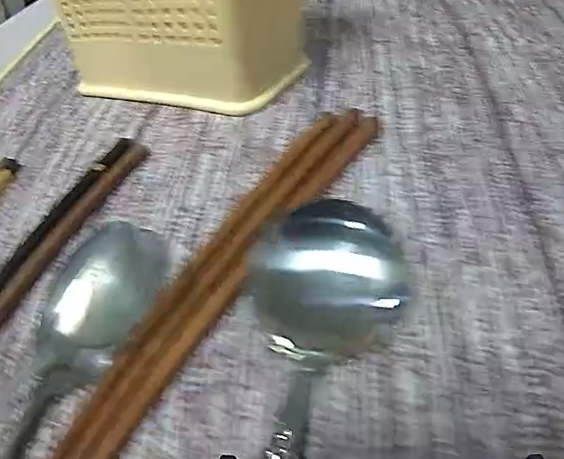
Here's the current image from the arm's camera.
Input: Farther one, the spot at pixel [81, 283] or the spot at pixel [492, 44]? Answer in a sentence.
Output: The spot at pixel [492, 44] is more distant.
Input: What depth would a depth sensor at the camera report for the spot at pixel [271, 218]? Tell me briefly.
Output: Depth: 7.1 inches.
Input: The spot at pixel [278, 370] and the spot at pixel [271, 6]: which one is nearer to the camera? Tell me briefly.
Output: The spot at pixel [278, 370].
Input: From the spot at pixel [81, 283], how far is the spot at pixel [492, 44]? Answer in a sentence.
Output: That's roughly 10.1 inches.
Input: Estimate the camera's range to the spot at pixel [288, 46]. Answer in a sentence.
Output: The depth is 9.6 inches.
